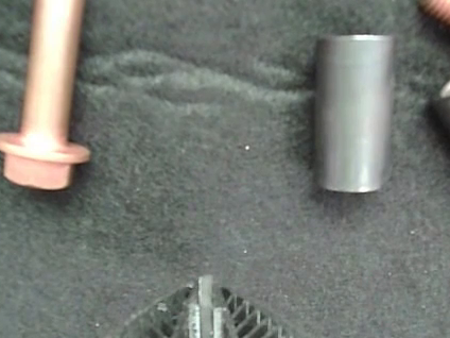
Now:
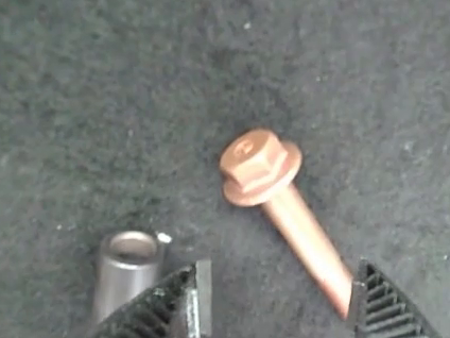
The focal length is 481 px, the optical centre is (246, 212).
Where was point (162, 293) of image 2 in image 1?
on the gripper
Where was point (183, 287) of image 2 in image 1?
on the gripper
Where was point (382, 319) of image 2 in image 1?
on the gripper
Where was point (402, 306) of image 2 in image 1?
on the gripper
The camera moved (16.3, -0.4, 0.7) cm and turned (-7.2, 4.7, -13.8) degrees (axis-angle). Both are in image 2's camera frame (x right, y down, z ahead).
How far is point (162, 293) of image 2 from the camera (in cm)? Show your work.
In image 1: it moves with the camera, so can't triangulate
Depth ~ 11.1 cm
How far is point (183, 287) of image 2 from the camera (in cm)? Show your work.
In image 1: it moves with the camera, so can't triangulate
Depth ~ 11.4 cm
